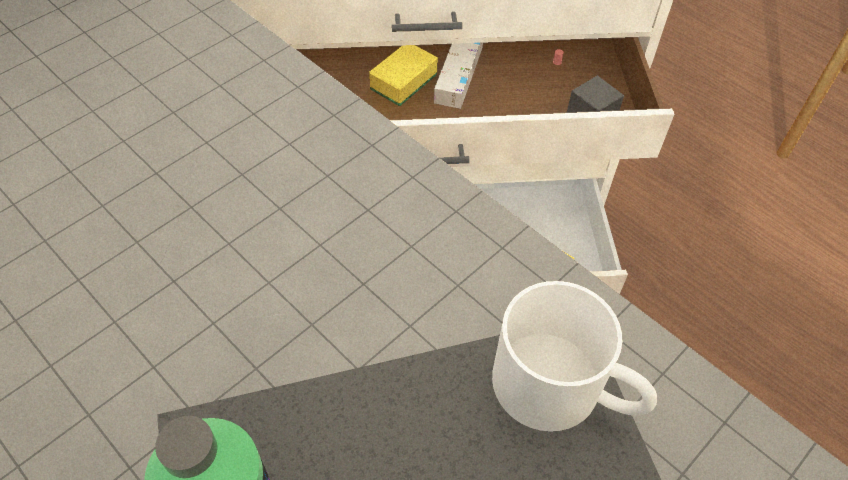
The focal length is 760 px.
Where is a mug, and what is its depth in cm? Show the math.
Pixel: (562, 351)
Opposite edges: (553, 281), (580, 421)
Apparent size = sqrt((580 - 553)^2 + (421 - 281)^2) = 143 px
Real size: about 10.5 cm
Distance from the camera = focal length * real size / apparent size = 760 * 10.5 / 143 = 55.8 cm
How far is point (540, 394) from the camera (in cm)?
52.4
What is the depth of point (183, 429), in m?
0.411
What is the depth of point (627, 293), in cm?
152.8
